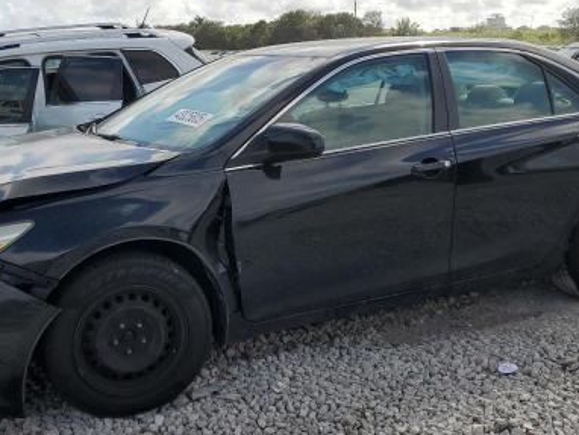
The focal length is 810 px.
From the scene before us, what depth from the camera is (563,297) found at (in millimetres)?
5090

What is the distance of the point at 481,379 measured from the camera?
3956 millimetres

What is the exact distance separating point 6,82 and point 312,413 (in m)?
4.69

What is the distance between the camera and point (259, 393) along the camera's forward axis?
3.82 meters

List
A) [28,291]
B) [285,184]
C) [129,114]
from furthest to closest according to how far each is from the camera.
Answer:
[129,114] → [285,184] → [28,291]

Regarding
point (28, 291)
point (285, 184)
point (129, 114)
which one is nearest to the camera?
point (28, 291)

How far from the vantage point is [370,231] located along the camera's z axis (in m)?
4.03

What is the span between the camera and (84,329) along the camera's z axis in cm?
337

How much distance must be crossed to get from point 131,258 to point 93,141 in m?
1.03

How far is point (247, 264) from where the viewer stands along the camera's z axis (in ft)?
12.2

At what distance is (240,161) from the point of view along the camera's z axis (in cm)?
373

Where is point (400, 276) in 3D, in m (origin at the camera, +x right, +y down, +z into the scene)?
(0.57, 0.30, 4.18)

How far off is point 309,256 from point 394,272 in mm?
524

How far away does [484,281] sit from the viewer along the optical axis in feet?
14.8

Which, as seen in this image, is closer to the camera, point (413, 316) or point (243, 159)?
point (243, 159)

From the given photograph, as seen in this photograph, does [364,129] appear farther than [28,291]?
Yes

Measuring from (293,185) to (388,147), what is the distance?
61 centimetres

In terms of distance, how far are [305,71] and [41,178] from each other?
4.68 ft

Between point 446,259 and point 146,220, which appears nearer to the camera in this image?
point 146,220

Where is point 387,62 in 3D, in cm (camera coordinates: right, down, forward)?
(52, -82, 431)

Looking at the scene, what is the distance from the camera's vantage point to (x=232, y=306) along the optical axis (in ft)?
12.2

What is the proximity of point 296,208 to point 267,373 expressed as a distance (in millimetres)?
856

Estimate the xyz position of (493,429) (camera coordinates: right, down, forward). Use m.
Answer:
(0.87, 0.90, 3.47)
